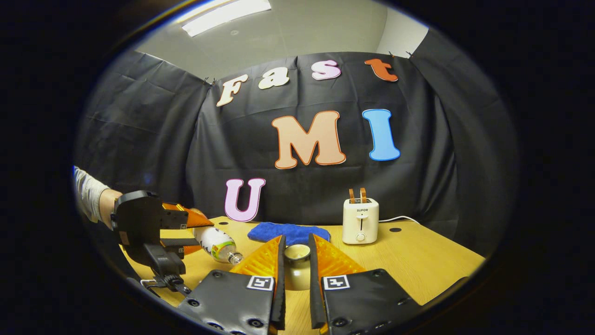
Input: I need to know which is nearer the camera, pixel (218, 75) or the cream toaster @ (360, 221).
Output: the cream toaster @ (360, 221)
Input: Pixel (231, 65) further away than pixel (170, 162)?
Output: yes
Input: Estimate depth: pixel (385, 143).
Output: 0.61m
Input: How far is pixel (406, 227) from where the picture was taken?
Output: 0.48m
Input: Say the depth of pixel (364, 223).
Output: 0.41m
Input: Tell me the distance from the viewpoint to pixel (192, 257).
Output: 0.29m
